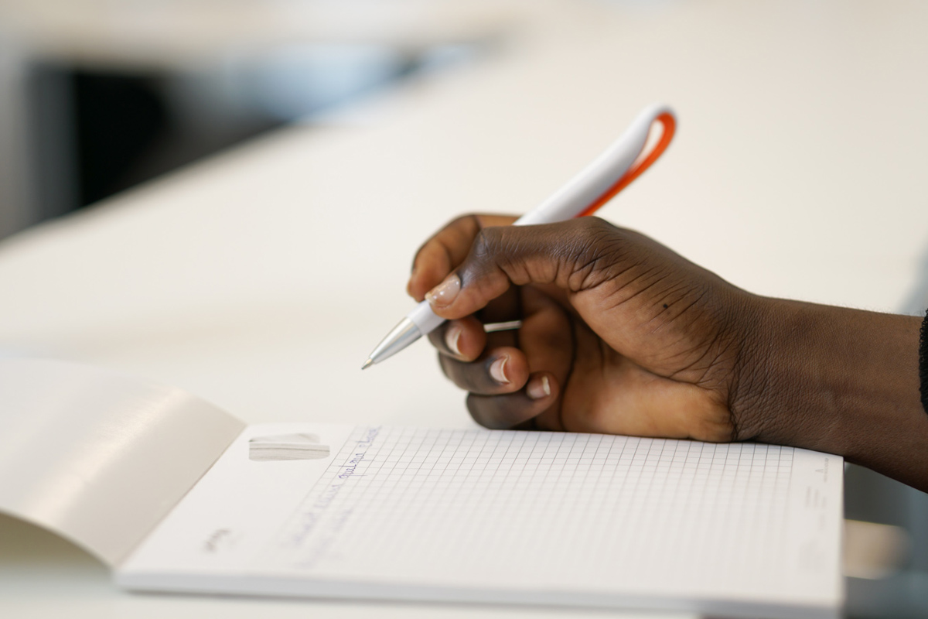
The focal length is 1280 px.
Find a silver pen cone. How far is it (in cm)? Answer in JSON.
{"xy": [394, 341], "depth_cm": 40.8}
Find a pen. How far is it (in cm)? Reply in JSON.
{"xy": [561, 208], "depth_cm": 41.8}
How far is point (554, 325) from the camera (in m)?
0.440
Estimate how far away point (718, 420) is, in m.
0.377
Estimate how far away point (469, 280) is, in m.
0.400
